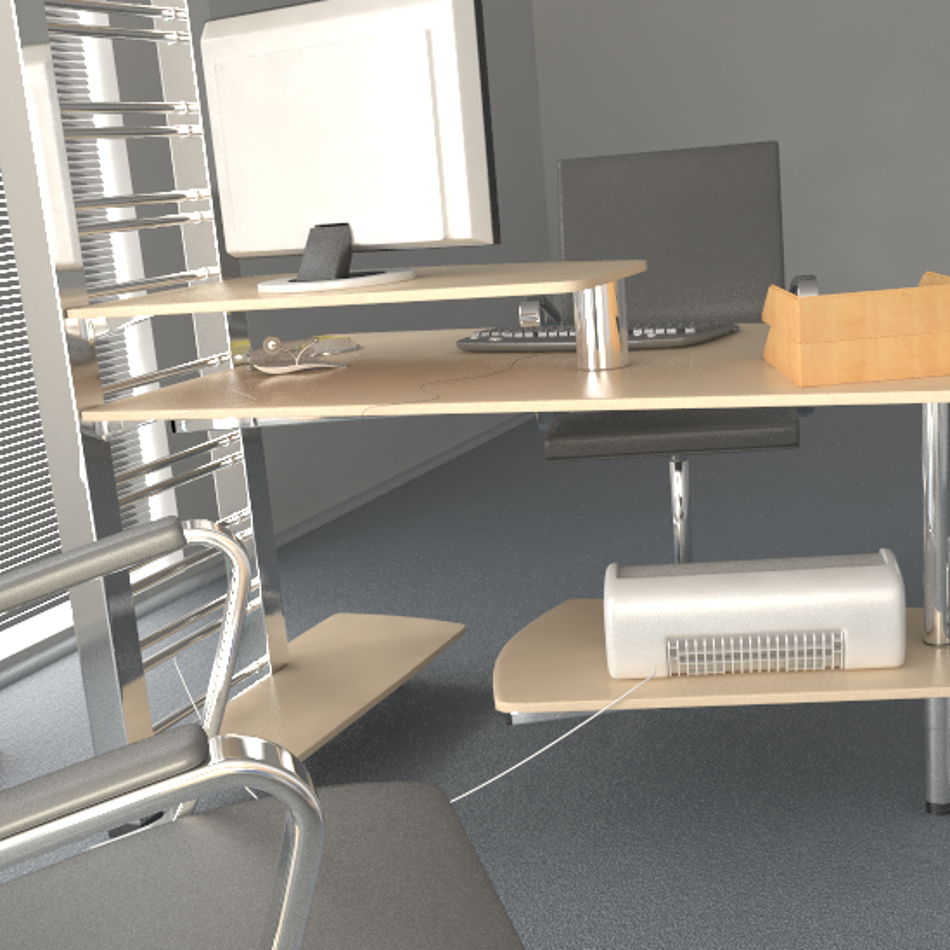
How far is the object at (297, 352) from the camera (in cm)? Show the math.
Edges: (249, 353), (359, 350)
Real size ≈ 19.1 cm
Size in pixels = sqrt((359 - 249)^2 + (353 - 350)^2) = 110 px
Focal length ≈ 1530 px
Distance from the camera = focal length * real size / size in pixels = 1530 * 19.1 / 110 = 265.7 cm
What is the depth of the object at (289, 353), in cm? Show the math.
Edges: (248, 364), (321, 365)
Real size ≈ 13.2 cm
Size in pixels = sqrt((321 - 248)^2 + (365 - 364)^2) = 73 px
Distance from the camera = focal length * real size / size in pixels = 1530 * 13.2 / 73 = 276.7 cm
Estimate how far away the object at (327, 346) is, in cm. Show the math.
Edges: (301, 350), (361, 345)
Real size ≈ 11.4 cm
Size in pixels = sqrt((361 - 301)^2 + (350 - 345)^2) = 60 px
Distance from the camera = focal length * real size / size in pixels = 1530 * 11.4 / 60 = 290.7 cm
